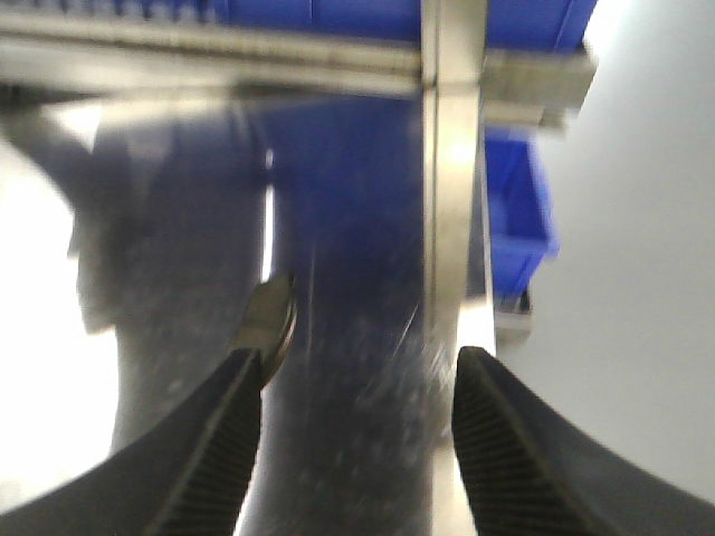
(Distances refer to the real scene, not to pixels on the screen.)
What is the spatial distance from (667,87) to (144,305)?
2.045 meters

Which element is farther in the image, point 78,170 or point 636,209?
point 636,209

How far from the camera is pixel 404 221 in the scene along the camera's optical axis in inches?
18.64

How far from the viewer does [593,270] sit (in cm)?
144.9

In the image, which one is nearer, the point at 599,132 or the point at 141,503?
the point at 141,503

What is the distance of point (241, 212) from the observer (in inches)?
19.65

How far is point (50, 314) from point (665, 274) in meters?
1.418

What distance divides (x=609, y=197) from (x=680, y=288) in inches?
13.77

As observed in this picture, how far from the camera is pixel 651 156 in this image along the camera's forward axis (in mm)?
1703

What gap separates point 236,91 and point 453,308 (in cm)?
38.9

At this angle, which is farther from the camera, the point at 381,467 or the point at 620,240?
the point at 620,240

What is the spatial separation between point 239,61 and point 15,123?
26.3 centimetres

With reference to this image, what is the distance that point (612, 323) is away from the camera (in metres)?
1.336

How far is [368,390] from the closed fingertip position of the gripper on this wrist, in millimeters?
257

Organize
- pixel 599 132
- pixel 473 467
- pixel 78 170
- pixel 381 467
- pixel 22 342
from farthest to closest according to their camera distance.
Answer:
pixel 599 132 → pixel 78 170 → pixel 22 342 → pixel 381 467 → pixel 473 467

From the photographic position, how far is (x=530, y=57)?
64.2cm

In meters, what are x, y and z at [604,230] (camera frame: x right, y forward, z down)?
(0.687, 1.532, -0.052)

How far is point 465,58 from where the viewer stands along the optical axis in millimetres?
585

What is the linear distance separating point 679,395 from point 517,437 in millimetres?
1338

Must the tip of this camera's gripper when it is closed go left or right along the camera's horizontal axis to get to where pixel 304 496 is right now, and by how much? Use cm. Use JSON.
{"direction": "left", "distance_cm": 3.1}

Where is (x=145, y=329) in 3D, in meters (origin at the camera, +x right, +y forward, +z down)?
(-0.159, 0.418, 0.061)

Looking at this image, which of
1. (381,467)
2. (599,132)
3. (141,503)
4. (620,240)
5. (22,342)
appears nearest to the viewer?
(141,503)

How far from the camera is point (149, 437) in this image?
0.082 meters

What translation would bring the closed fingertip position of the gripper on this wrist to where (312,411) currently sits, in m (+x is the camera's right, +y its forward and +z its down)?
(-0.029, 0.242, 0.077)

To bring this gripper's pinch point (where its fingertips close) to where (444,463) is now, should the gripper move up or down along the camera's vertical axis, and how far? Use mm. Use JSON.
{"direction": "down", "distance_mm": 99}

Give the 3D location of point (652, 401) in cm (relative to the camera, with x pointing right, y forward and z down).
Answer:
(64.0, 120.0, 32.9)

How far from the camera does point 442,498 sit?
320 mm
